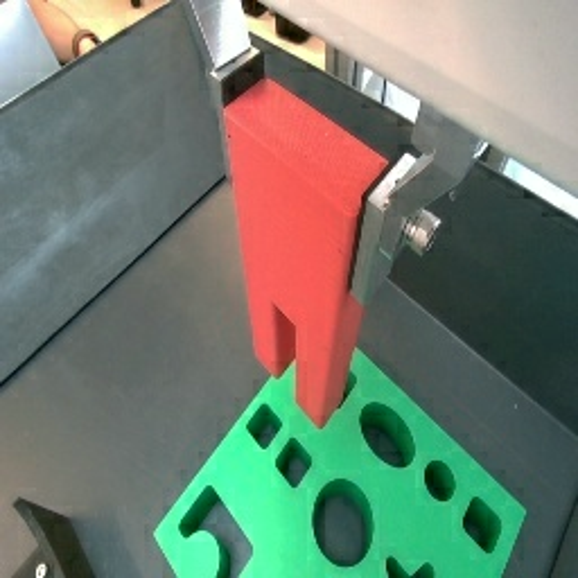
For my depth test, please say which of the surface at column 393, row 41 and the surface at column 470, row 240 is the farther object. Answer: The surface at column 470, row 240, by depth.
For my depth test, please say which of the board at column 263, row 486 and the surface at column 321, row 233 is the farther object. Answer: The board at column 263, row 486, by depth.
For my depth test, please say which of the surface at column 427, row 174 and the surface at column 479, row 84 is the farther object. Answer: The surface at column 427, row 174, by depth.
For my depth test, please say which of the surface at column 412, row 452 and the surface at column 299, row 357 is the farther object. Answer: The surface at column 412, row 452, by depth.
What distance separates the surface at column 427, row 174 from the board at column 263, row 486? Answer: Roughly 11.1 inches in a straight line.
